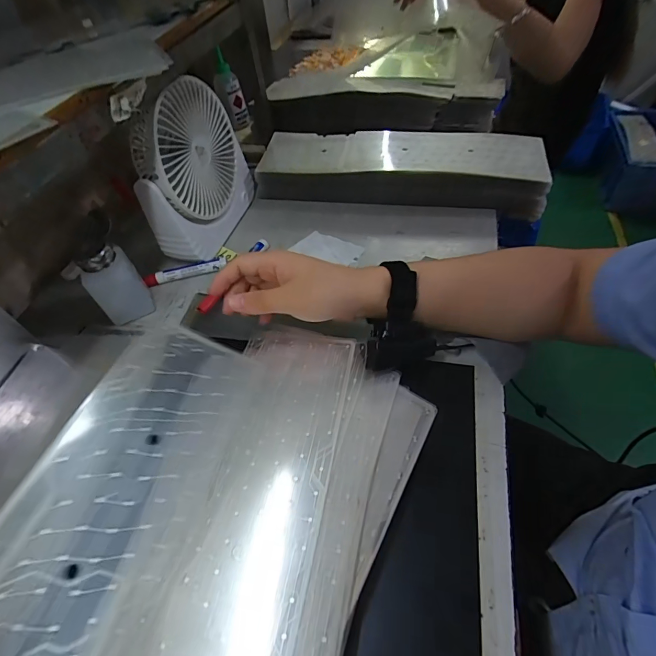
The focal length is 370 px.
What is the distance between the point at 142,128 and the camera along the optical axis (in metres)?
0.428

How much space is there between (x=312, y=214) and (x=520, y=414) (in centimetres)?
52.3

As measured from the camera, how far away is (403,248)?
0.520 m

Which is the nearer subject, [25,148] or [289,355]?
[25,148]

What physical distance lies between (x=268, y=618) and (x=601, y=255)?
0.425 meters

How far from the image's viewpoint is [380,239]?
1.777 ft

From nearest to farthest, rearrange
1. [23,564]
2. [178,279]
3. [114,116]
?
[23,564] < [114,116] < [178,279]

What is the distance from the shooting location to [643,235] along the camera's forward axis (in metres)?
2.020

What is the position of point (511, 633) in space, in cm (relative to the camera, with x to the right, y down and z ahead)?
(12.6, 21.0, 25.6)

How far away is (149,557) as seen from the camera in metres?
0.262

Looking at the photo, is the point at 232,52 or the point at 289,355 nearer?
the point at 289,355

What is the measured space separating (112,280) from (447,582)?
45.7 cm

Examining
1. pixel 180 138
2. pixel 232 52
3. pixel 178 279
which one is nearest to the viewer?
pixel 180 138

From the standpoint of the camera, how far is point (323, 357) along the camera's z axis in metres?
0.366

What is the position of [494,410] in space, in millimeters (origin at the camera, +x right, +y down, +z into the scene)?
(160, 79, 358)

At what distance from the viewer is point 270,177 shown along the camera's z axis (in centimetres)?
58.4

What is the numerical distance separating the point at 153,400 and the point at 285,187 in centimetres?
41.2

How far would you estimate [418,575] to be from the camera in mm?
283

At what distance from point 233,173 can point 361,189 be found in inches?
7.68

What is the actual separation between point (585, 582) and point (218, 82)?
0.994 meters

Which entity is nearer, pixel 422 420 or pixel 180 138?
pixel 422 420

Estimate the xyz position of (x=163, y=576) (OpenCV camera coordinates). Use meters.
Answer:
(-0.114, 0.172, 0.258)

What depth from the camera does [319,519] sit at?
276mm
